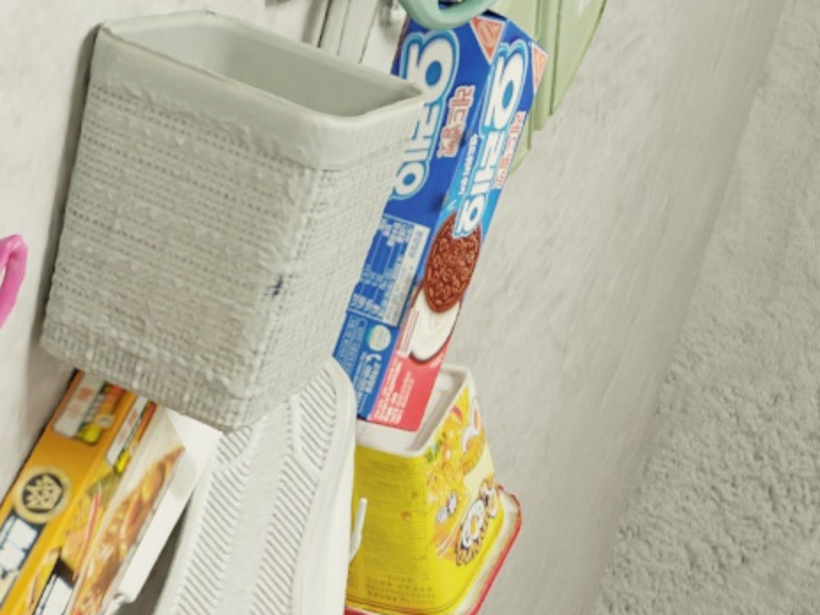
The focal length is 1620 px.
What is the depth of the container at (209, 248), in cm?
54.1
